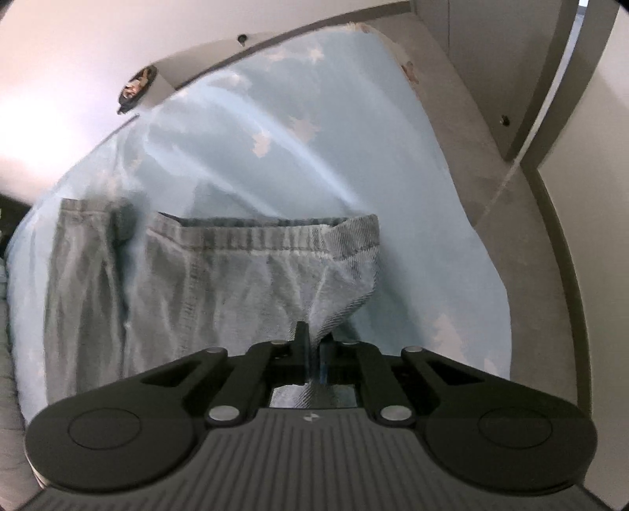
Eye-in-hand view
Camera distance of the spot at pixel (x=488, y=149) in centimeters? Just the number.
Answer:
71
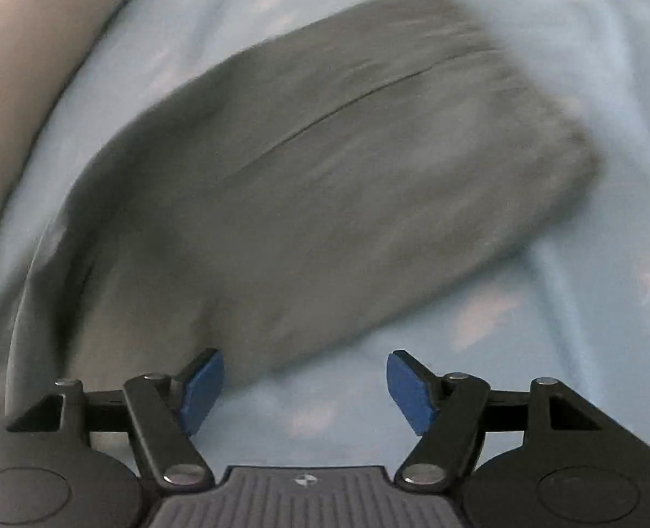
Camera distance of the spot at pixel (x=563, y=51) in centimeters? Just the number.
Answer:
21
